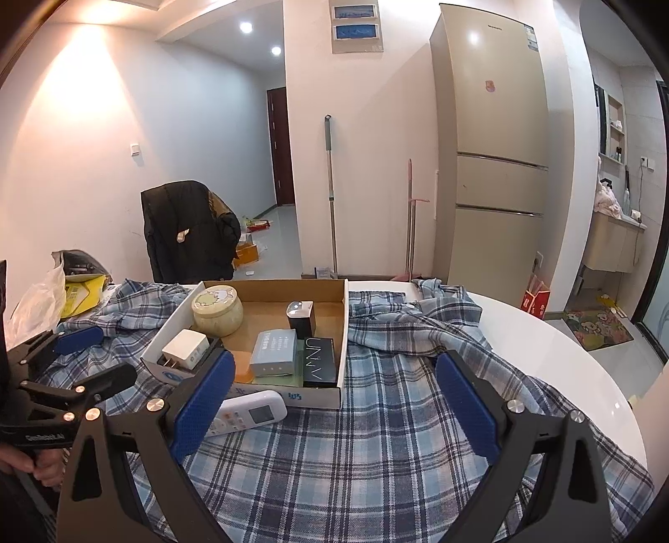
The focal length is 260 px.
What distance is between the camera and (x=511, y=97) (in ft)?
2.403

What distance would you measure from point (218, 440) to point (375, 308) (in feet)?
0.844

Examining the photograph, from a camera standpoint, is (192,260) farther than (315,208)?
No

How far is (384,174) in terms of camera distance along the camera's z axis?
1498 mm

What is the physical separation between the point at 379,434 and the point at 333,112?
1662mm

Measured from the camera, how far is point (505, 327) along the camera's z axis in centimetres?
31.4

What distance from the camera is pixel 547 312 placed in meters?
1.269

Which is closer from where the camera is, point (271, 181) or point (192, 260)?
point (192, 260)

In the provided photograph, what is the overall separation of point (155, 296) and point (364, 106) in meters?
1.528

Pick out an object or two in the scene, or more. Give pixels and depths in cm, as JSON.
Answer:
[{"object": "cardboard box", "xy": [268, 355], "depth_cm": 26.1}]

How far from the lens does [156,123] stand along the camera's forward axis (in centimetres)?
154.0

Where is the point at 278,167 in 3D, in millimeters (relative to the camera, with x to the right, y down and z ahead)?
(-951, -1935, 4090)

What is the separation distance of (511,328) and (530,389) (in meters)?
0.170

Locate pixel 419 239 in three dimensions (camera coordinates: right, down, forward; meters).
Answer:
(0.579, -0.262, 1.645)

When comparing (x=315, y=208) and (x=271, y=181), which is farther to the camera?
(x=271, y=181)

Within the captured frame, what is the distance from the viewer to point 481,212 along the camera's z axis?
105.1 centimetres

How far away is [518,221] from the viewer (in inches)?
40.13

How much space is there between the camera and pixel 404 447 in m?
0.186
